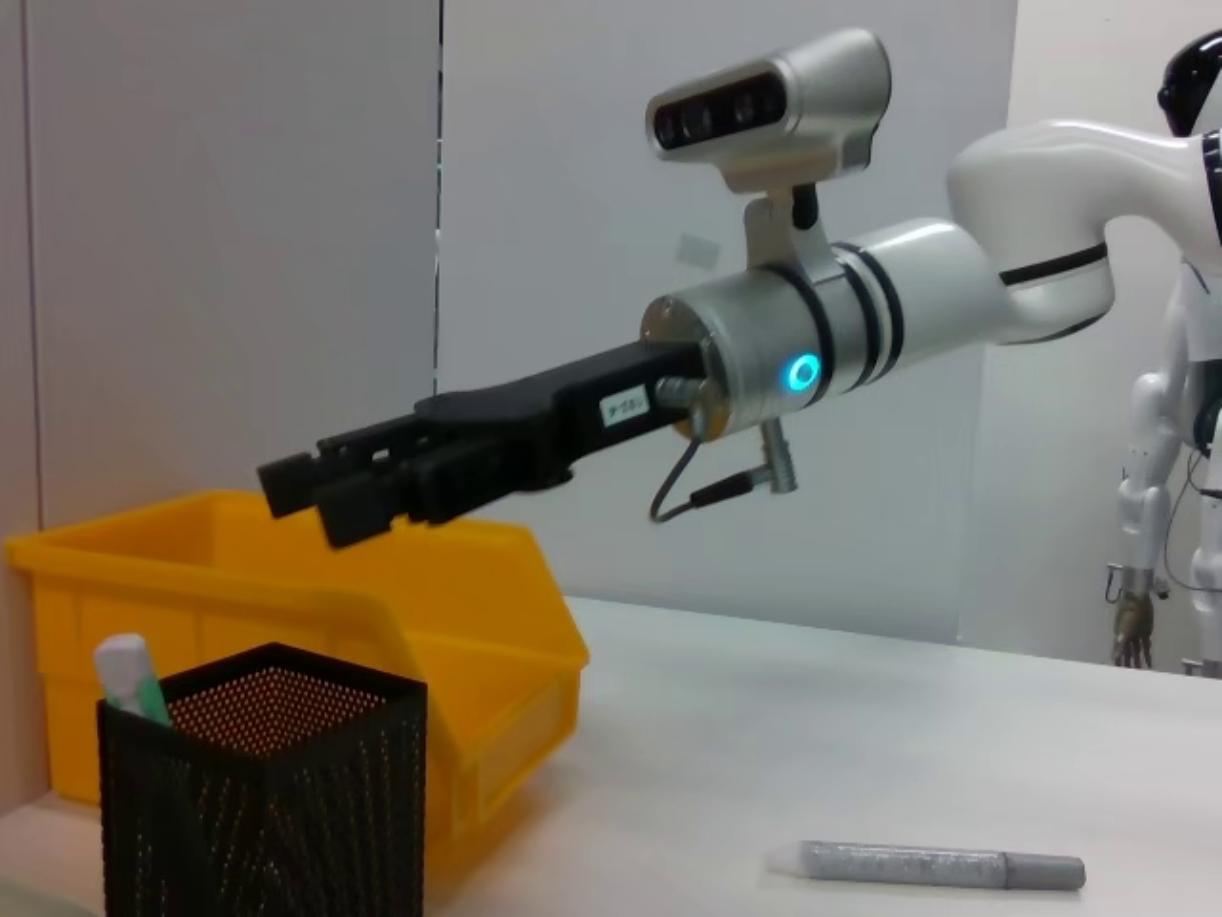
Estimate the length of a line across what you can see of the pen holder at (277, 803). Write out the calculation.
Real span ≈ 9.6 cm
Edges: (102, 780), (422, 780)
Span in the image = 422 − 102 = 320 px
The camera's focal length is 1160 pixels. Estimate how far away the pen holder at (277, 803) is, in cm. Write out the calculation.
Distance = focal length × real span / span in the image = 1160 × 9.6 / 320 = 34.8 cm
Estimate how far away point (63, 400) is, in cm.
52.2
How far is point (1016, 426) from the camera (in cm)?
250.9
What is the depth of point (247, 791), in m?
0.322
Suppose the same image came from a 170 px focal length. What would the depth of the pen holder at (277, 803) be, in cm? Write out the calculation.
Distance = focal length × real span / span in the image = 170 × 9.6 / 320 = 5.1 cm
